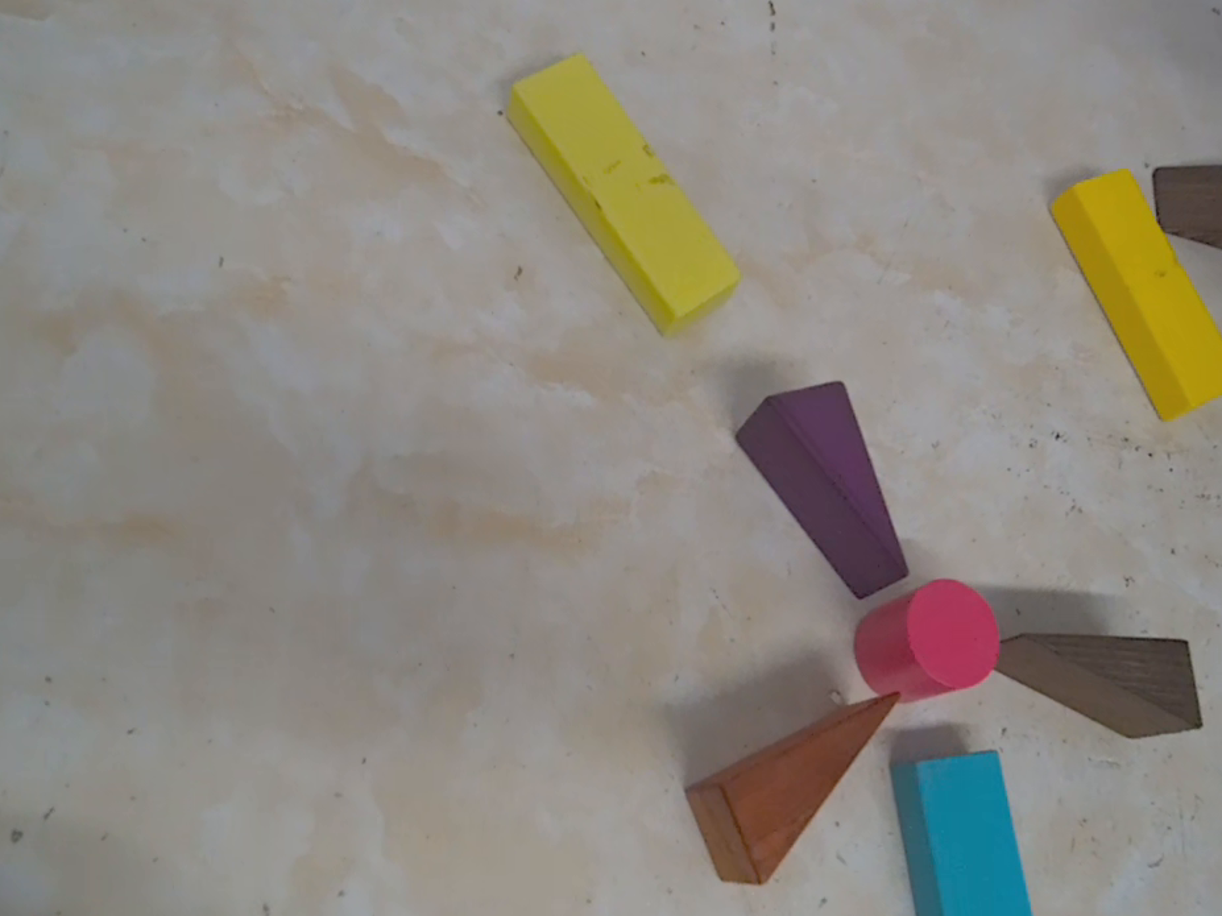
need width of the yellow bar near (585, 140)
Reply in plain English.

1.2 inches wide.

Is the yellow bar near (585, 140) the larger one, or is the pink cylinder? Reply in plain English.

The yellow bar, at its longest.

